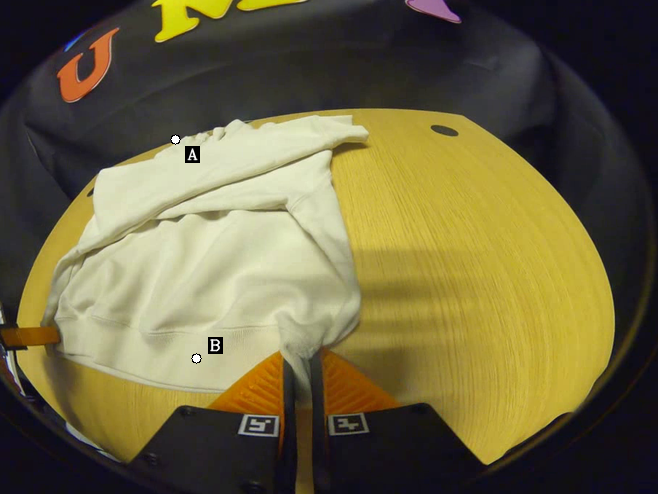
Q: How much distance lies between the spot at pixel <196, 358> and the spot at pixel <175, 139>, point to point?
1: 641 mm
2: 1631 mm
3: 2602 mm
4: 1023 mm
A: 1: 641 mm
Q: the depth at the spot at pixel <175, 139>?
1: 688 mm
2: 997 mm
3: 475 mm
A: 3: 475 mm
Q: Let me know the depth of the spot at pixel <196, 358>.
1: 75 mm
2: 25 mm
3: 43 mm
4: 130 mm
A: 4: 130 mm
